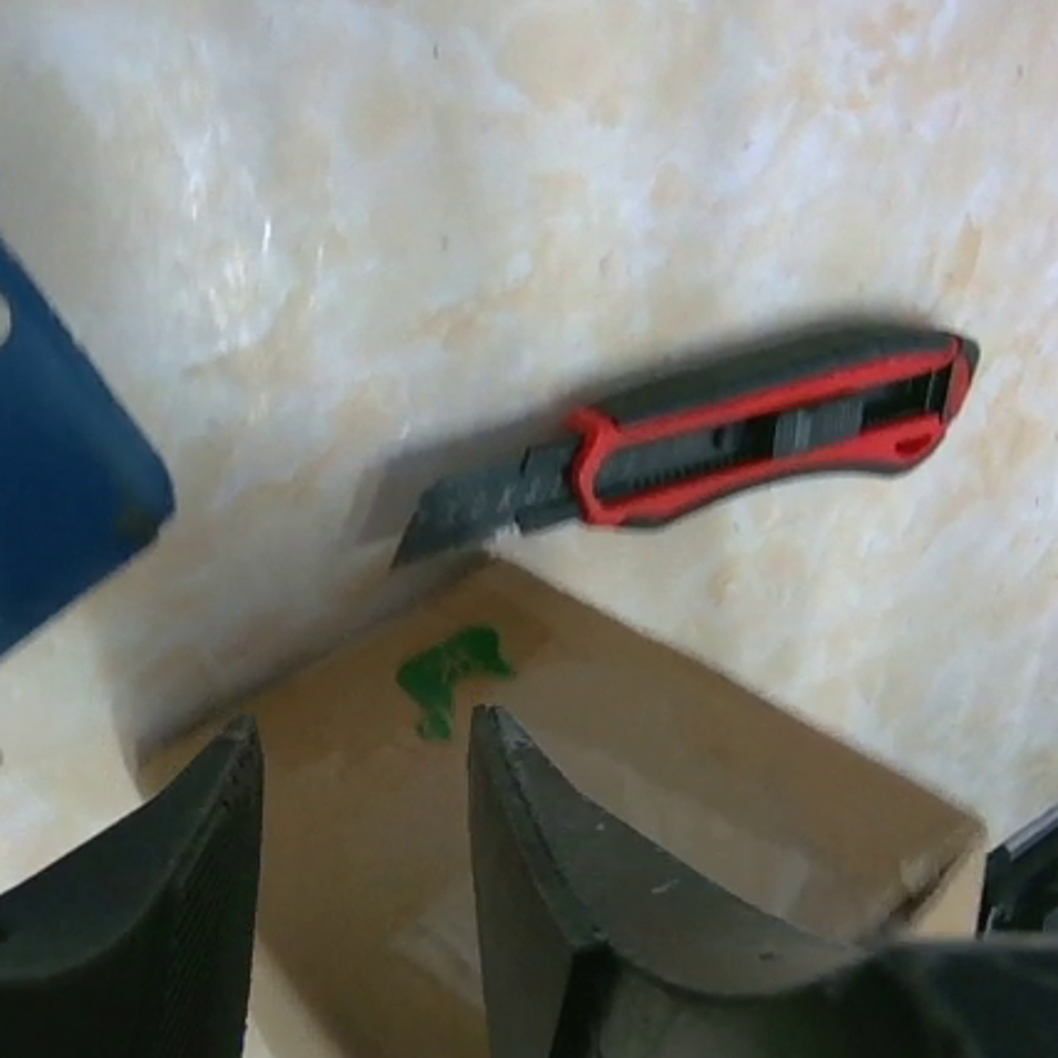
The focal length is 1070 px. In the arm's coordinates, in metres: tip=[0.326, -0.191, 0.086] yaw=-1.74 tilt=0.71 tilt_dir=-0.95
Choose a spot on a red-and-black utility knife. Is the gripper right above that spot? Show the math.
Red-and-black utility knife: at (838, 397)
Going straight down, the gripper lands at: (181, 577)
Error right in the picture ≈ 0.164 m
Error up in the picture ≈ 0.020 m
Picture right, in the arm's axes = (cos(yaw), sin(yaw)) = (cos(-1.74), sin(-1.74)) = (-0.168, -0.986)
Picture up, in the arm's axes = (-sin(yaw), cos(yaw)) = (0.986, -0.168)
Move = error right × picture right + error up × picture up = 0.164 × (-0.168, -0.986) + 0.020 × (0.986, -0.168) = (-0.008, -0.165) m
Goal = tip + move = (0.326, -0.191) + (-0.008, -0.165) = (0.318, -0.356) m
Distance to move = √((-0.008)² + (-0.165)²) = 0.165 m
Lined up (within 0.02 m)? 0.165 ≥ 0.02, so no
